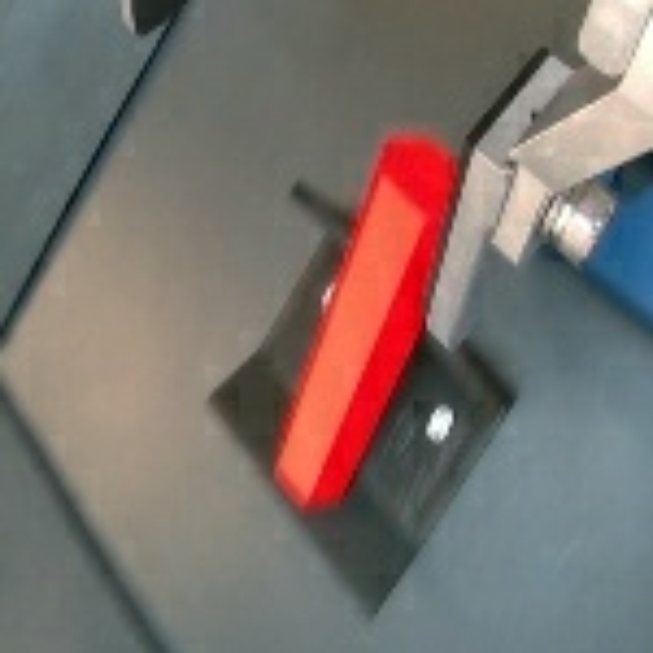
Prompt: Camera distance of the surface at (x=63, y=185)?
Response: approximately 17 in

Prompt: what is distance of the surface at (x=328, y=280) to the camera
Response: approximately 15 in

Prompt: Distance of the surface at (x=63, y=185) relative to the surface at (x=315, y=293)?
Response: approximately 7 in

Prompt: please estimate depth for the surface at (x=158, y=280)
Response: approximately 17 in

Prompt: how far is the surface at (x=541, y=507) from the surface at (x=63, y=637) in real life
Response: approximately 11 in

